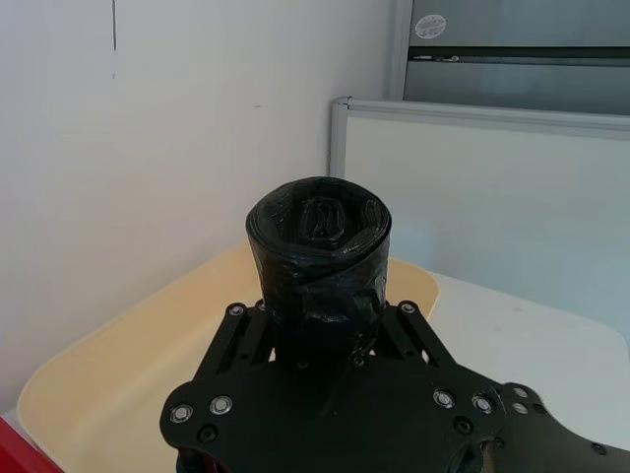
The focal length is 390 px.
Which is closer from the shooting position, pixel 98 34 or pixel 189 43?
pixel 98 34

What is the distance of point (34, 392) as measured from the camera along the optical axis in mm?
320

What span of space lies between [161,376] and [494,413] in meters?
0.385

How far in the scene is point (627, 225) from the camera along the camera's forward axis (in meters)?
0.594

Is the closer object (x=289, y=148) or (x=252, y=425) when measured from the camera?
(x=252, y=425)

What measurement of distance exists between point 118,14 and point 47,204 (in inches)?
7.56

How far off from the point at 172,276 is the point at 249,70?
29.7cm

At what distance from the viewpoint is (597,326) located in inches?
23.54

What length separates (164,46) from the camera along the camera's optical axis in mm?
413

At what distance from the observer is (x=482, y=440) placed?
0.109 meters

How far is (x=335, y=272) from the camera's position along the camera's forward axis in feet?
0.388

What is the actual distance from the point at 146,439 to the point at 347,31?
27.62 inches

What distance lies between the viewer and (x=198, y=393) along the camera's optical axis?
0.412 feet

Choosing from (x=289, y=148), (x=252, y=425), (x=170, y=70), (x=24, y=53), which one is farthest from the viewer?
(x=289, y=148)

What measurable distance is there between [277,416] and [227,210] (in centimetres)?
47.3

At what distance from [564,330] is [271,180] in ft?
1.669

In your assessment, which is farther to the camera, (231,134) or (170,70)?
(231,134)

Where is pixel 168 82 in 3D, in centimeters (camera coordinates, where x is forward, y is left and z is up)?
(42.9, 16.2, 17.4)

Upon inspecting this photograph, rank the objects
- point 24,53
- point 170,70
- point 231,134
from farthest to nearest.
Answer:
point 231,134
point 170,70
point 24,53

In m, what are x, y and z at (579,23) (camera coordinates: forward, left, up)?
(0.747, -0.516, 0.418)

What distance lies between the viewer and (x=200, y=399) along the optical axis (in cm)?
12.4

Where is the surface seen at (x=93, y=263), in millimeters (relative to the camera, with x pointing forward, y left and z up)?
(410, 235, -27)

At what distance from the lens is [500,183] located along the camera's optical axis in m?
0.652
